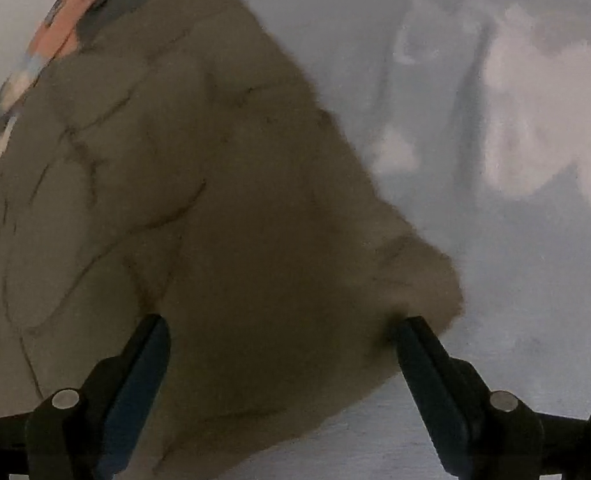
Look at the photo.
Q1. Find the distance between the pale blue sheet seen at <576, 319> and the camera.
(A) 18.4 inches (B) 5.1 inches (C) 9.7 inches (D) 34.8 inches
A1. (B)

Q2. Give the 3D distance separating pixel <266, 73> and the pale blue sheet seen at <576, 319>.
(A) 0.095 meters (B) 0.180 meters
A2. (B)

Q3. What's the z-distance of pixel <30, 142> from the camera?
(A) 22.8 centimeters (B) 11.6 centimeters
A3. (A)

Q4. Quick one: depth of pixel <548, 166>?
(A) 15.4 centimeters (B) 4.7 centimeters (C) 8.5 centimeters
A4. (A)

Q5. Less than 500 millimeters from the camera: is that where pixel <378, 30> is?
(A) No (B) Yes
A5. (B)

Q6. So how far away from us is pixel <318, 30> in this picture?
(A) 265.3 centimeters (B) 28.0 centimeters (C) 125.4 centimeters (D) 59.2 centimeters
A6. (B)

